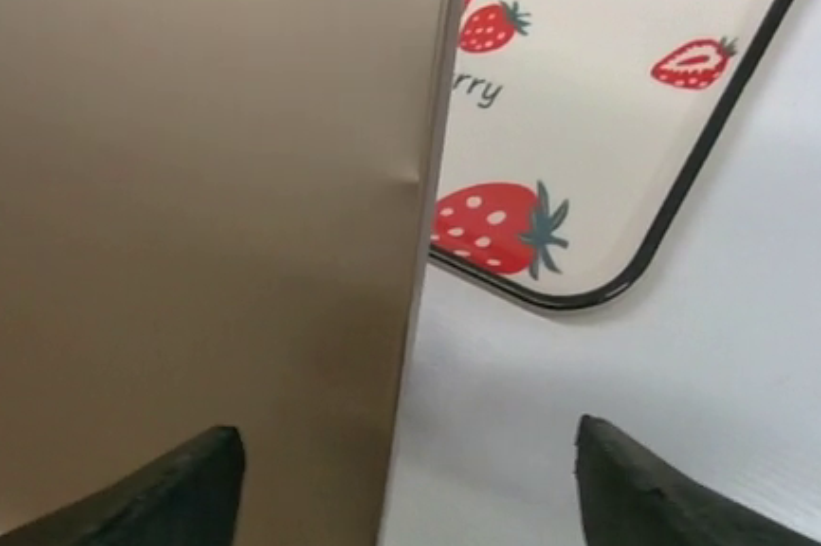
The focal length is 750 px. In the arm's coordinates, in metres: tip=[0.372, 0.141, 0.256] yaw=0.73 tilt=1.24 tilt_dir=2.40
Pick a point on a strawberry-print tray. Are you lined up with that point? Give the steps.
Strawberry-print tray: at (626, 2)
Going straight down, the gripper lands at: (559, 541)
Gap right in the picture ≈ 0.059 m
Gap up in the picture ≈ 0.288 m
Picture right, in the arm's axes = (cos(yaw), sin(yaw)) = (cos(0.73), sin(0.73)) = (0.745, 0.667)
Picture up, in the arm's axes = (-sin(yaw), cos(yaw)) = (-0.667, 0.745)
Move = gap right × picture right + gap up × picture up = 0.059 × (0.745, 0.667) + 0.288 × (-0.667, 0.745) = (-0.148, 0.254) m
Target = tip + move = (0.372, 0.141) + (-0.148, 0.254) = (0.224, 0.395) m
Length of the move = √((-0.148)² + 0.254²) = 0.294 m
Lined up (within 0.02 m)? 0.294 ≥ 0.02, so no
